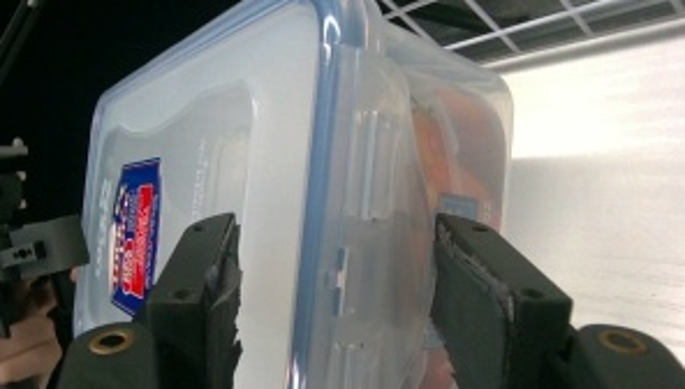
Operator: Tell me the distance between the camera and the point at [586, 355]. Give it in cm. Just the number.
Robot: 6.8
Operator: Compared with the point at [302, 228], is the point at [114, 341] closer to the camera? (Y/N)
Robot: Y
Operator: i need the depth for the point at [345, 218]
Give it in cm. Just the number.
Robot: 9.3
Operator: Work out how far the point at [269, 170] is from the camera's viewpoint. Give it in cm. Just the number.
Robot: 11.8
